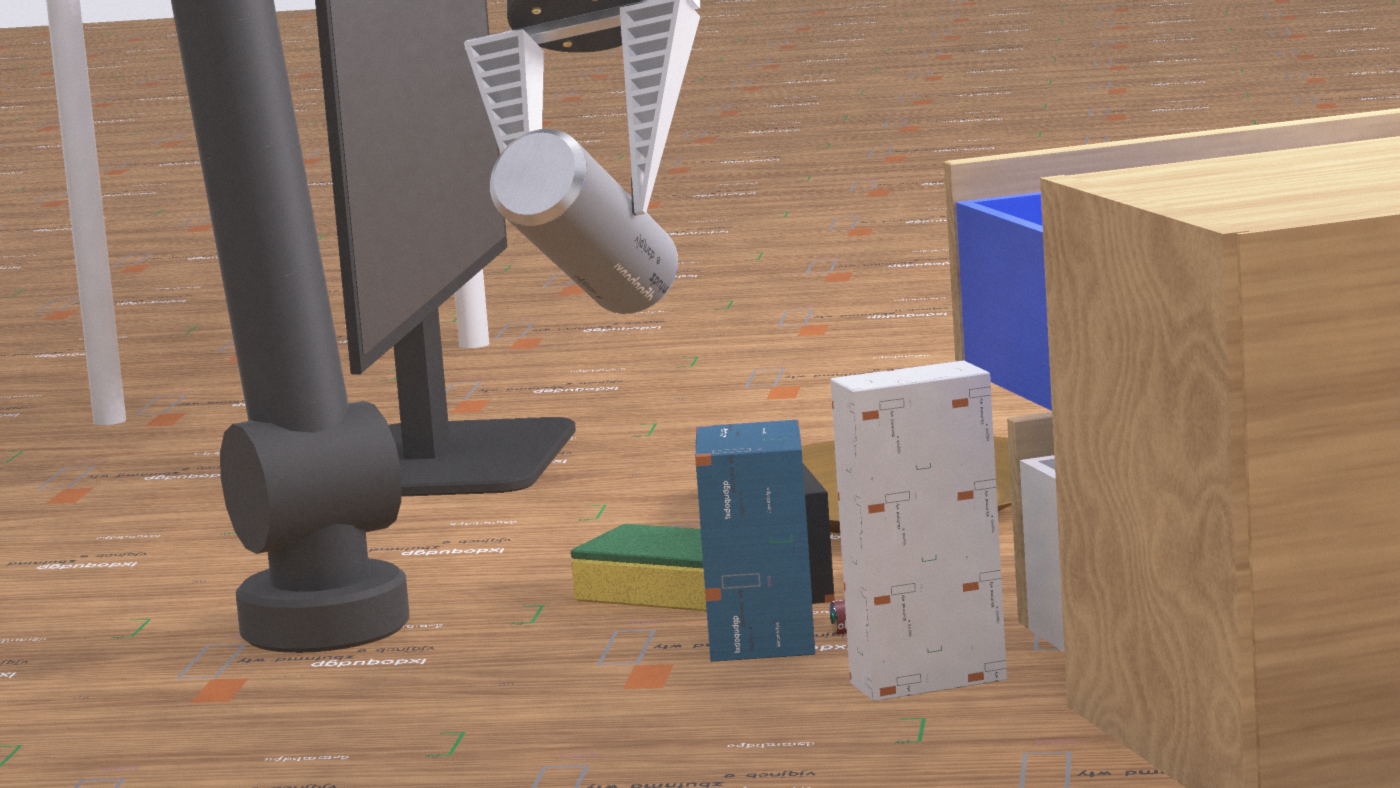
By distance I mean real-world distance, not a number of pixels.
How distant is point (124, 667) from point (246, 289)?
25.3cm

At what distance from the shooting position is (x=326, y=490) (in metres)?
2.123

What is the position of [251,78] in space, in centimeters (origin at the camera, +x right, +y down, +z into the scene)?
(-28.6, -20.1, 213.2)

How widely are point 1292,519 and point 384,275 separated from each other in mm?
947

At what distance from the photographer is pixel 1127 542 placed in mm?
1793

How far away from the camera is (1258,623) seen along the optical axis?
1.667 meters

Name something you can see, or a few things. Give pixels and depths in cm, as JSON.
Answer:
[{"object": "box", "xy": [754, 540], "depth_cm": 203.1}]

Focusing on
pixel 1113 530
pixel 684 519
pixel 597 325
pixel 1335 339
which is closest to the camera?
pixel 1335 339

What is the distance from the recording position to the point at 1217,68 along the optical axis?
4.753 m

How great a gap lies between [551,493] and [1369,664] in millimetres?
939

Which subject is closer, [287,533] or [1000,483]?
[287,533]

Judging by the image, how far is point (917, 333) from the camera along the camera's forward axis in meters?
3.014

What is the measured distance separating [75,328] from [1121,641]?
69.60 inches

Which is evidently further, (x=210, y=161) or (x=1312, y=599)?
(x=210, y=161)

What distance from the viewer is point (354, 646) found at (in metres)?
2.138

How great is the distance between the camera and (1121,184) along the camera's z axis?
180.5 centimetres

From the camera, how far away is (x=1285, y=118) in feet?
13.792

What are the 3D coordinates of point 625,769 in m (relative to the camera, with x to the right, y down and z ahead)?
(-0.041, 0.208, 1.856)
